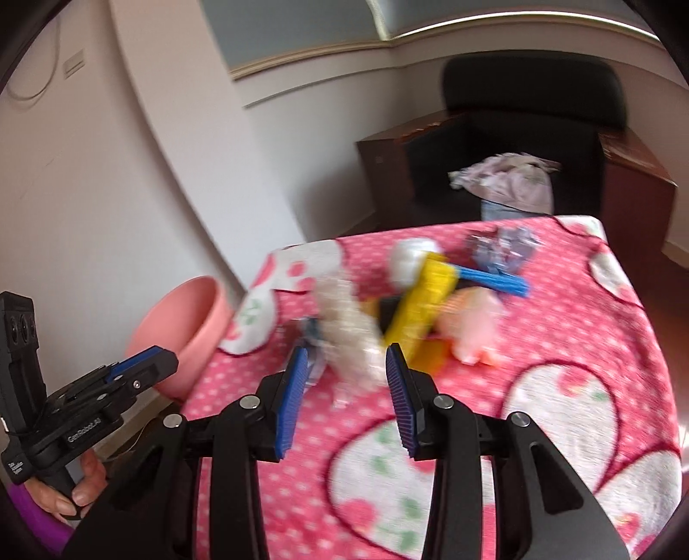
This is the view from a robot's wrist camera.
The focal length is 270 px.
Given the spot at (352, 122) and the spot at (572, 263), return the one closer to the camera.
spot at (572, 263)
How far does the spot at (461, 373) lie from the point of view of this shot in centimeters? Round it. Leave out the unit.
20
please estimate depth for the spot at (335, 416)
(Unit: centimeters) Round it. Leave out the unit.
21
